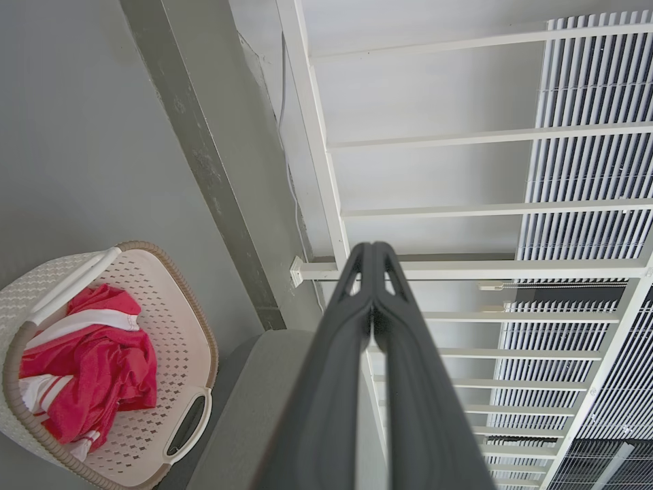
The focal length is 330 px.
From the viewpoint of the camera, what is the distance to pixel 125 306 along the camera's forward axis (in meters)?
0.498

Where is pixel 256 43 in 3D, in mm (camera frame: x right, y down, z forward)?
(-173, -502, 824)

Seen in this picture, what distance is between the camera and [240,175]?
2.515ft

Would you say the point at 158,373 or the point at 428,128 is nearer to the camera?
the point at 158,373

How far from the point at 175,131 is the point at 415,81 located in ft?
2.010

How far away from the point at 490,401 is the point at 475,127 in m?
1.036

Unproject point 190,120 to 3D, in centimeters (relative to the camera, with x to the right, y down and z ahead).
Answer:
(-25.9, -23.9, 65.4)

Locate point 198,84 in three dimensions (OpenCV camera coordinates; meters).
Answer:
(-0.237, -0.300, 0.630)

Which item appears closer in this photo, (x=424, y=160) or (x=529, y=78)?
(x=529, y=78)

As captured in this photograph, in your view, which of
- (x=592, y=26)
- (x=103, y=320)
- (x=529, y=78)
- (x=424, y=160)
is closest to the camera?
(x=103, y=320)

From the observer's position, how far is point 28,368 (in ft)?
1.276

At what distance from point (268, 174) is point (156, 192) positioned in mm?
319

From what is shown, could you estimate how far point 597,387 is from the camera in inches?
38.85

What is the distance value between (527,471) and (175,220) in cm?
167.5

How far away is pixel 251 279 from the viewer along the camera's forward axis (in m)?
0.891

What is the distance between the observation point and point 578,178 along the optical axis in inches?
28.53

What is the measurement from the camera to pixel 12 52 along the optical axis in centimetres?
41.0

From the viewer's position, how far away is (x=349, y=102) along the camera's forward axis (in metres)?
0.942

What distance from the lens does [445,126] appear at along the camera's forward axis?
3.025 feet

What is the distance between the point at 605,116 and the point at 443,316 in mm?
691

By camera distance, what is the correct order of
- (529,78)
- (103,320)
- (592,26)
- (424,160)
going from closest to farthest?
1. (103,320)
2. (592,26)
3. (529,78)
4. (424,160)

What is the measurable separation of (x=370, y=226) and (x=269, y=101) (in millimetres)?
514

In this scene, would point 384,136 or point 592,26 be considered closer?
point 592,26
